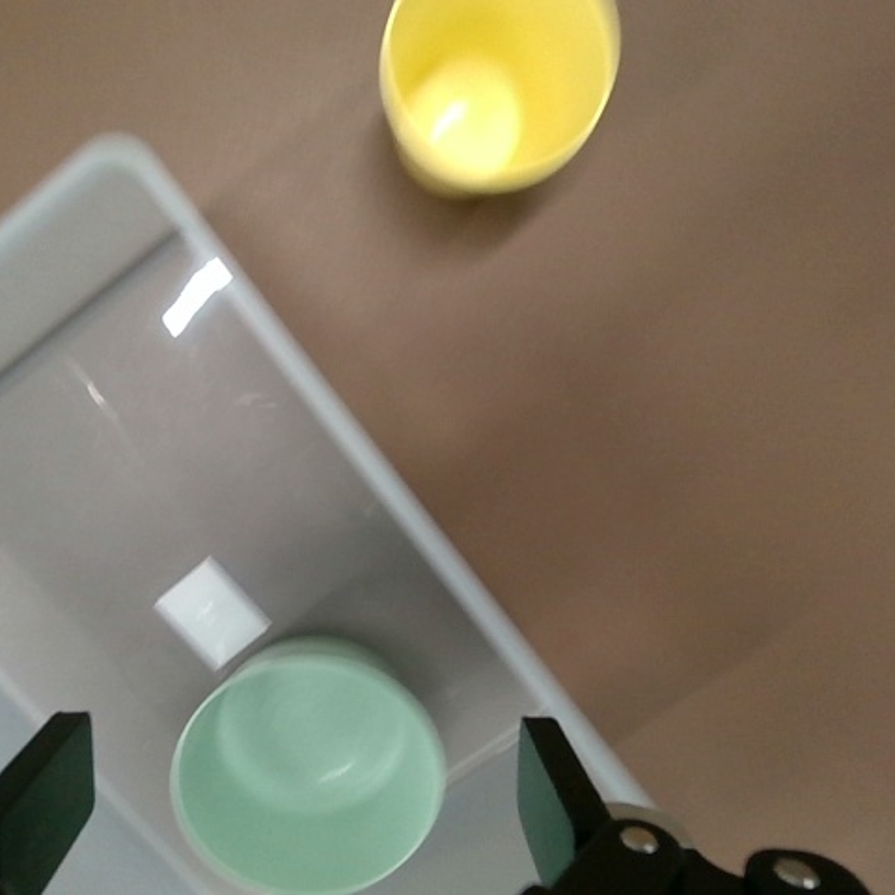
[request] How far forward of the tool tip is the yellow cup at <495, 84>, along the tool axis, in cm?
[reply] around 15.9 cm
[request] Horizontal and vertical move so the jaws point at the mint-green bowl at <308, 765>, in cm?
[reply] left by 1.3 cm, down by 11.2 cm
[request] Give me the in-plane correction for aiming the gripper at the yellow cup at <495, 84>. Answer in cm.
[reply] right by 7.0 cm, up by 20.6 cm
